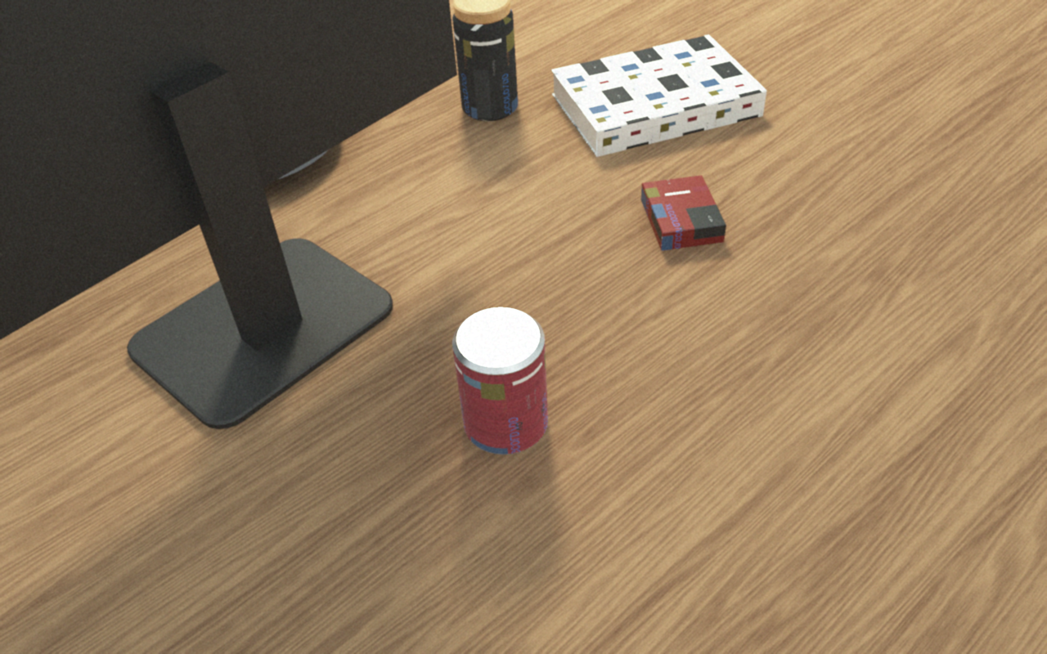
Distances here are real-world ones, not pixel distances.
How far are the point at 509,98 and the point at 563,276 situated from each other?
0.304 metres

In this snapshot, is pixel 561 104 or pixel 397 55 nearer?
pixel 397 55

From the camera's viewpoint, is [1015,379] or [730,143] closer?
[1015,379]

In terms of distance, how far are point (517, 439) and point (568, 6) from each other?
817 mm

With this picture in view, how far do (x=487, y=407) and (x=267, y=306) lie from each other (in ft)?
0.832

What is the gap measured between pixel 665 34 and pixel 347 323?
26.40 inches

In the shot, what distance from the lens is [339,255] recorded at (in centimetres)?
100.1

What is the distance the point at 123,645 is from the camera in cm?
69.6

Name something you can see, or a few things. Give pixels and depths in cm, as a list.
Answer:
- book [656,94]: 113.1 cm
- box [682,212]: 98.6 cm

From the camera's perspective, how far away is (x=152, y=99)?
2.360 feet

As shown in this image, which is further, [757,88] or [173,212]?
[757,88]

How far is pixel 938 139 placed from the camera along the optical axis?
1.100 m

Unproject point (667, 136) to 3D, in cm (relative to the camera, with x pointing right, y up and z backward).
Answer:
(17.1, 22.8, -112.1)

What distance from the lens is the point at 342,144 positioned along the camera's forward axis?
1.149 metres

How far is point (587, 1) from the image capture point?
1.385m

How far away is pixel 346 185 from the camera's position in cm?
108.8

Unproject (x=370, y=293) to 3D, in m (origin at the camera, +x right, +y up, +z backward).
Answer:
(-0.153, 0.033, -0.941)

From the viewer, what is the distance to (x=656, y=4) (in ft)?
4.488
